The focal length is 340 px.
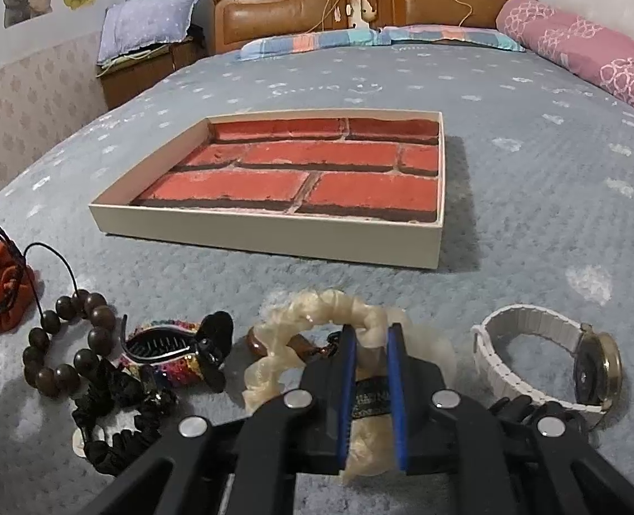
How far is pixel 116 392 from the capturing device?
0.500 feet

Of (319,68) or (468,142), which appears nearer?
(468,142)

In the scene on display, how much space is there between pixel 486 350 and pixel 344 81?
699 millimetres

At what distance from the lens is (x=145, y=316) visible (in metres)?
0.218

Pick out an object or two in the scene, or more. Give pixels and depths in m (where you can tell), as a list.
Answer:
- tray (269, 238): 0.241 m
- cream scrunchie (313, 310): 0.119 m
- white-strap watch (553, 358): 0.144 m
- wooden bead bracelet (68, 346)
- black scrunchie (112, 424): 0.154 m

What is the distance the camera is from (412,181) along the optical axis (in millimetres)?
299

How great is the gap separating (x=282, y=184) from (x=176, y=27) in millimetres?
1815

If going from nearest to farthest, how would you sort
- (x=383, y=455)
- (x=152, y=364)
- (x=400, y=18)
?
(x=383, y=455)
(x=152, y=364)
(x=400, y=18)

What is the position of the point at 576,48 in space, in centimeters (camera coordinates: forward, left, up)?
(69.8, -79.4, 66.8)

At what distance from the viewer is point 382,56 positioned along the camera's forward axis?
989 mm

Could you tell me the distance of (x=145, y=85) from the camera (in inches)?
63.70

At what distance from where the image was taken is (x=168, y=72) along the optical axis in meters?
1.564

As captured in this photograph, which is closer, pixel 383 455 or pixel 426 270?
pixel 383 455

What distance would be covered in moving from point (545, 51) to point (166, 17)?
1.893 meters

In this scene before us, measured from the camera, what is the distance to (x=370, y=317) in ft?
0.384

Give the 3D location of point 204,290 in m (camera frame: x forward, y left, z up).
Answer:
(0.231, 0.079, -0.023)

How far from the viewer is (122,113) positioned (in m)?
0.846

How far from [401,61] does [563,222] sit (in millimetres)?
880
